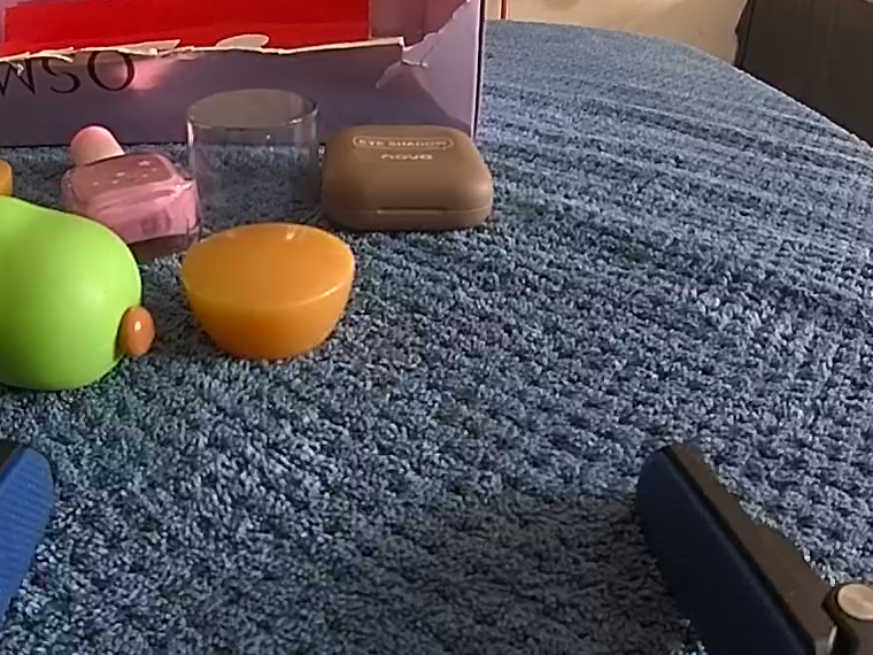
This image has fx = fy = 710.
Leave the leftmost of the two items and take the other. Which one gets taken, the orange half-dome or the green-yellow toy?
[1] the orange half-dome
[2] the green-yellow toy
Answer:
1
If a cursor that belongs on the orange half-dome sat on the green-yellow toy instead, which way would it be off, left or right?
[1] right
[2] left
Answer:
2
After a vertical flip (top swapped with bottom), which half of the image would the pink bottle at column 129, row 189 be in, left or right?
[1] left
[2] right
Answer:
1
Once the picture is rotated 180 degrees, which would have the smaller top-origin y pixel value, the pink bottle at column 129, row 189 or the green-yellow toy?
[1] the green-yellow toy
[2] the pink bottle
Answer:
1
